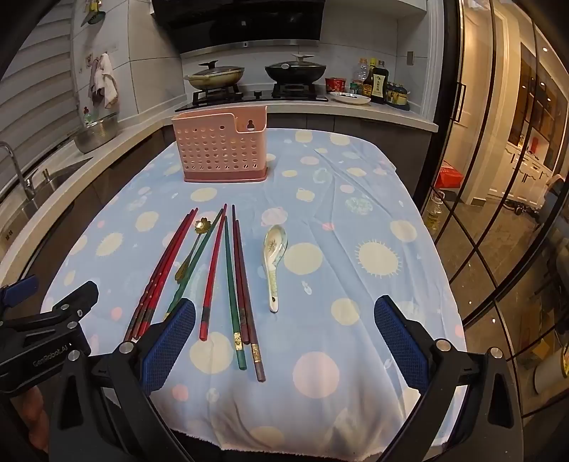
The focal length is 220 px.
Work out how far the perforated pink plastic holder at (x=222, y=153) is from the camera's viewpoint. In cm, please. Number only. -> 38.8
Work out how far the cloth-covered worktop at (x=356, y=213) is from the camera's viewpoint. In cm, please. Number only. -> 35.7
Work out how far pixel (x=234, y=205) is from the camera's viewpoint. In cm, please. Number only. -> 36.9
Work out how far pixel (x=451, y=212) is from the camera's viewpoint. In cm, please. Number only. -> 85.7
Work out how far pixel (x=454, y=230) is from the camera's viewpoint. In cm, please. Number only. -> 148.5
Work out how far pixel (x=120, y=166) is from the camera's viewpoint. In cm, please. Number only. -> 60.2
